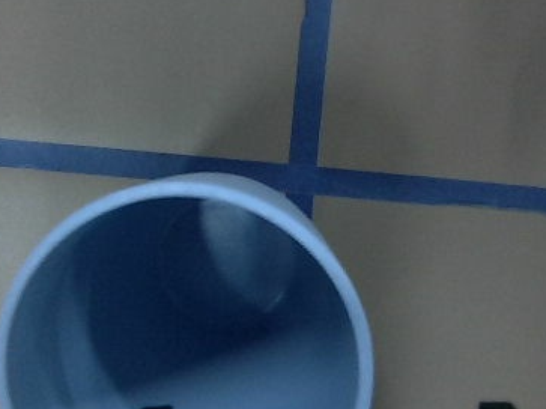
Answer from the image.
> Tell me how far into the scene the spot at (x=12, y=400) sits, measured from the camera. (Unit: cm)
Approximately 16.9 centimetres.
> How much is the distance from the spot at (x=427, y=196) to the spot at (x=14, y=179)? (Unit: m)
About 0.151 metres.
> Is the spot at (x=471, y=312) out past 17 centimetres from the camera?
yes
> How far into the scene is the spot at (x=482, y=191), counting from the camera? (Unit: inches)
Roughly 10.1 inches.
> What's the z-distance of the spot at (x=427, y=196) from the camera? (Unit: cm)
Somewhere near 25.6 centimetres.
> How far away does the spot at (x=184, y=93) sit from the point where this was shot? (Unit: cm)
About 25.1 centimetres from the camera.
